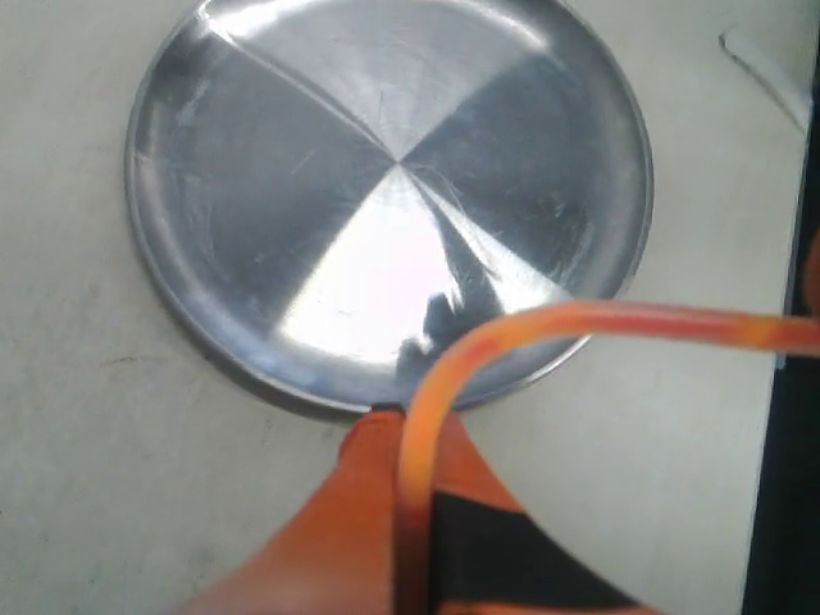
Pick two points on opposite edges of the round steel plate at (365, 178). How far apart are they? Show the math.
Actual size ≈ 25.0 cm
Opposite edges: (130, 205), (650, 205)
Size in the image = 650 - 130 = 520 px
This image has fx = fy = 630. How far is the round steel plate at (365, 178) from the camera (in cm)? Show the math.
Depth = focal length * actual size / size in the image = 630 * 25.0 / 520 = 30.3 cm
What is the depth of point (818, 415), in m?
0.31
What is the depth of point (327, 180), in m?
0.32
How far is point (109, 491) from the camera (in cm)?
26.7
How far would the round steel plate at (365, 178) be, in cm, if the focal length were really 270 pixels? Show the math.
Depth = focal length * actual size / size in the image = 270 * 25.0 / 520 = 13.0 cm
